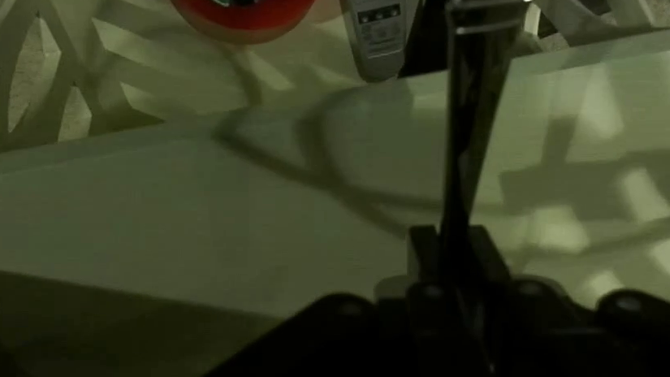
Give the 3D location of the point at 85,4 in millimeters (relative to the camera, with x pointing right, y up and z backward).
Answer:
(-195, 144, -472)

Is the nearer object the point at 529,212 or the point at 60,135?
the point at 529,212

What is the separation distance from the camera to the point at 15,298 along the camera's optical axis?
22.3cm

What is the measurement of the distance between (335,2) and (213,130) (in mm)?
340

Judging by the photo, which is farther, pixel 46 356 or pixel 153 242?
pixel 46 356

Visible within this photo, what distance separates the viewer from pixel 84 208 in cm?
19.8

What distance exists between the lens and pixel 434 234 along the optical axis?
159mm

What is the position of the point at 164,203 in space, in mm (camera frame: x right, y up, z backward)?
(-58, -5, -202)

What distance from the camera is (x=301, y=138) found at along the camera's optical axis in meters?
0.192

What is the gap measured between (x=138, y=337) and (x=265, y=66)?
0.330 m

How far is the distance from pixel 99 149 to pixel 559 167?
160 mm

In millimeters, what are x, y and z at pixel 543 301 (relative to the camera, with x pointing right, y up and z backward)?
(43, -23, -122)

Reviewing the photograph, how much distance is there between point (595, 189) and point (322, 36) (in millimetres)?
336

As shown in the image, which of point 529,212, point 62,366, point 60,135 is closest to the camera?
point 529,212

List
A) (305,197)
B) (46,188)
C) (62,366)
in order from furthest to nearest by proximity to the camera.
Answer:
(62,366) > (305,197) > (46,188)

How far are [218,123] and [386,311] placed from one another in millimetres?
91

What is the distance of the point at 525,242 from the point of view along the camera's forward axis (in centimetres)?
24.6

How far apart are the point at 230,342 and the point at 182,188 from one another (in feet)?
0.315

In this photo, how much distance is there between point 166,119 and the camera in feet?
1.827

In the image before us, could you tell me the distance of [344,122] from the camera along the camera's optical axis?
19.1 cm

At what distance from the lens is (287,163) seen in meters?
0.199

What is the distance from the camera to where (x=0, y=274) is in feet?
0.700

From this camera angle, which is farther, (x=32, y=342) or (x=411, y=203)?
(x=32, y=342)
